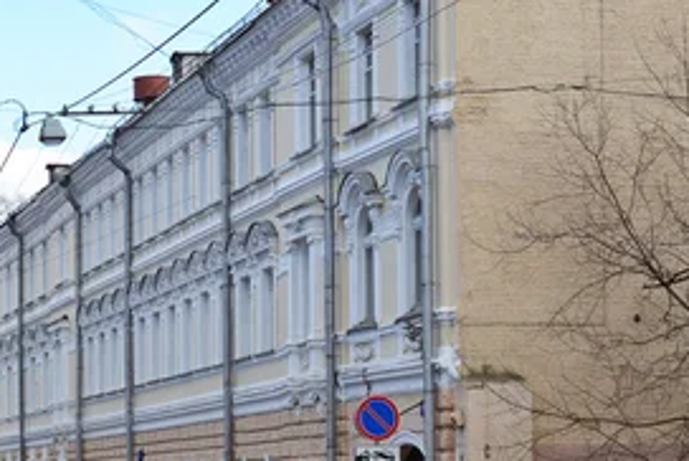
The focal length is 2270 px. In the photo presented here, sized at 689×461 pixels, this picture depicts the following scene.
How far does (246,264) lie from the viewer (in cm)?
4521

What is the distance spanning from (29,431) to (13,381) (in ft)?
12.9

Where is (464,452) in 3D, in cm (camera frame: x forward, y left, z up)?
(3345, -177, -326)

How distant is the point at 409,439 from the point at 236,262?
39.3 feet

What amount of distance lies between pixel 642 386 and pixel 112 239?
2660cm

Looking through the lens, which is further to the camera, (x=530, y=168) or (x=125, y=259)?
(x=125, y=259)

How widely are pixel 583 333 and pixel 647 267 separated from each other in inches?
225

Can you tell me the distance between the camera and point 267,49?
43.3 meters

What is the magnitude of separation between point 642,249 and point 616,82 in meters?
6.01

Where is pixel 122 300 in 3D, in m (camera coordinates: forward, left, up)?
(56.84, 5.57, -1.75)

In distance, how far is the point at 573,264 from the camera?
3459 cm

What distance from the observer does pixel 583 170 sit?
113 ft

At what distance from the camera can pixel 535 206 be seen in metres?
34.2

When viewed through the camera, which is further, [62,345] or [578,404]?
[62,345]

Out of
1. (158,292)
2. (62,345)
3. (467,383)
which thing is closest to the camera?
(467,383)

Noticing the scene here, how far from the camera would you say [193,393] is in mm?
49531

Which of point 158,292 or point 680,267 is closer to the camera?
point 680,267

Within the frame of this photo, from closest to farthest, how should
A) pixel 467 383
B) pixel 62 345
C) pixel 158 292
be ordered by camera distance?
pixel 467 383
pixel 158 292
pixel 62 345

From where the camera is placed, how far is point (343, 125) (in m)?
38.7

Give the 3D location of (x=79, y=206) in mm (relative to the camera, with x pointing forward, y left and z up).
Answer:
(61829, 7240, 664)

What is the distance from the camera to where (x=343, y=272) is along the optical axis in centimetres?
3890

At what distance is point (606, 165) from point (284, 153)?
30.1 ft

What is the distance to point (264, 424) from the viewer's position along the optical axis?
143ft
